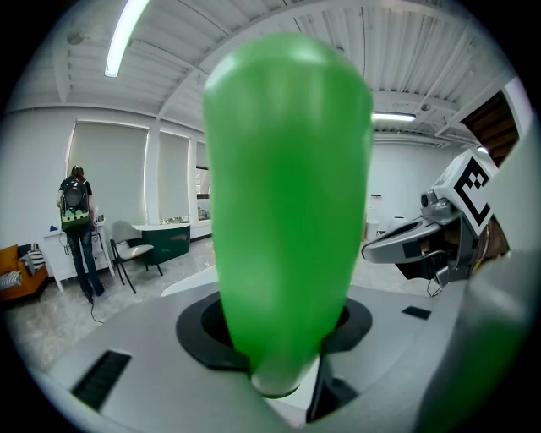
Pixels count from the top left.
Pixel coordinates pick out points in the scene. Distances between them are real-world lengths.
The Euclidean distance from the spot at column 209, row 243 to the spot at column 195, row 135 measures 2.62 m.
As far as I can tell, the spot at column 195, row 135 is 2.56 m from the camera.
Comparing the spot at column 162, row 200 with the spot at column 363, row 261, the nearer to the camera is the spot at column 363, row 261.
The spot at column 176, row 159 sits 2.32 m from the camera.
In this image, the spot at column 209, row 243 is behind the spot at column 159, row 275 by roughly 1.31 m.
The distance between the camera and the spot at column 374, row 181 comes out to 2.73 m.
